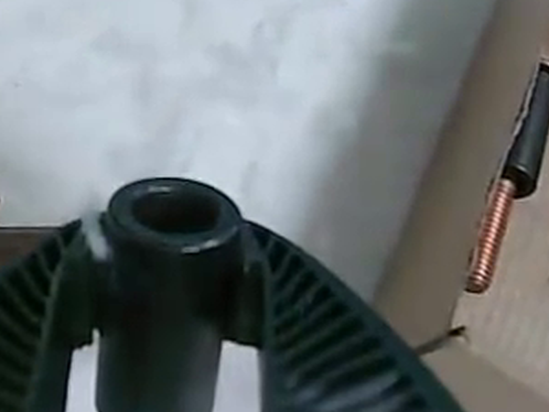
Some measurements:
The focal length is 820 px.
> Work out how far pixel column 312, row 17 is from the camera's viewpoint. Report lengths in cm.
Its depth is about 24.1 centimeters.
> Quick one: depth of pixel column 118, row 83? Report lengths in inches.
Maybe 8.4 inches.
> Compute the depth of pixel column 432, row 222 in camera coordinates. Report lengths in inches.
Its depth is about 8.1 inches.
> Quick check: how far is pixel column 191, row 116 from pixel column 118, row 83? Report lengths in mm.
Just about 21 millimeters.
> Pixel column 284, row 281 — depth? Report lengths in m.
Approximately 0.115 meters.
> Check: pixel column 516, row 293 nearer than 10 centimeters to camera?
no
